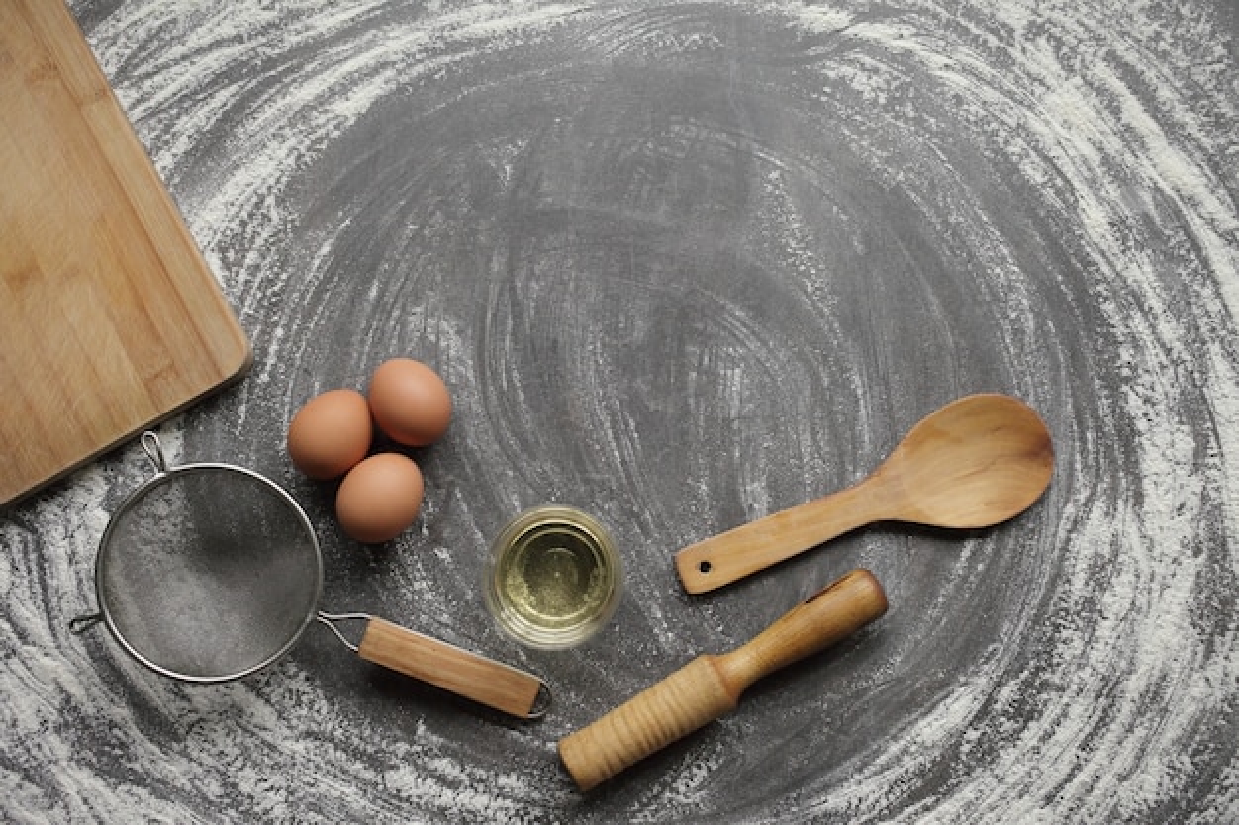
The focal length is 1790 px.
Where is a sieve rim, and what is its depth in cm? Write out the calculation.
Location: (145, 493)
Edges: (113, 513), (307, 628)
Span in the image = √((307 - 113)² + (628 - 513)²) = 226 px
Actual span ≈ 13.7 cm
Distance from the camera = focal length · actual span / span in the image = 1790 · 13.7 / 226 = 108.5 cm
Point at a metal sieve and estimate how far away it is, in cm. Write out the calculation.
Location: (252, 588)
Edges: (105, 533), (545, 703)
Span in the image = √((545 - 105)² + (703 - 533)²) = 472 px
Actual span ≈ 29.0 cm
Distance from the camera = focal length · actual span / span in the image = 1790 · 29.0 / 472 = 110.0 cm
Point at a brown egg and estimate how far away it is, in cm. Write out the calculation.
Location: (379, 497)
Edges: (349, 535), (410, 459)
Span in the image = √((410 - 349)² + (535 - 459)²) = 97 px
Actual span ≈ 5.8 cm
Distance from the camera = focal length · actual span / span in the image = 1790 · 5.8 / 97 = 107.0 cm
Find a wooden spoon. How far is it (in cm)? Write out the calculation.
Location: (905, 489)
Edges: (679, 576), (1048, 434)
Span in the image = √((1048 - 679)² + (576 - 434)²) = 395 px
Actual span ≈ 24.5 cm
Distance from the camera = focal length · actual span / span in the image = 1790 · 24.5 / 395 = 111.0 cm
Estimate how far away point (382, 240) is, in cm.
112.4
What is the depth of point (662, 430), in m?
1.116
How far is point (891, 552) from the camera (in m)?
1.112
